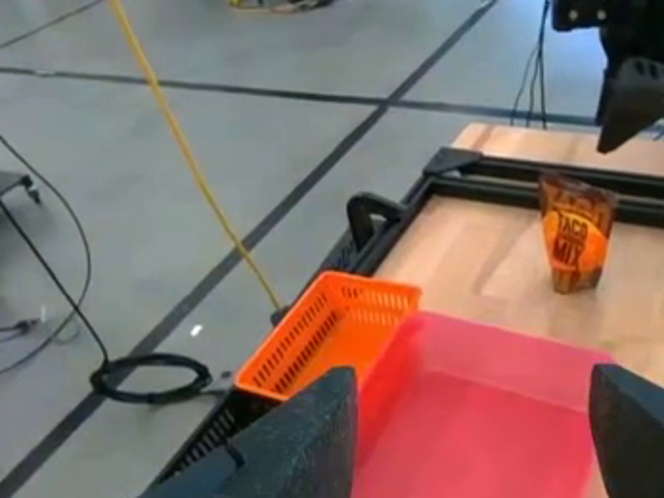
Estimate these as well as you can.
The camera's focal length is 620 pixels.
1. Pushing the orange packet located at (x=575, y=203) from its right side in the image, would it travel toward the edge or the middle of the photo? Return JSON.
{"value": "the middle"}
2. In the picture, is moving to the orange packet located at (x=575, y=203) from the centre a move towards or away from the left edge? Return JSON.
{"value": "away from"}
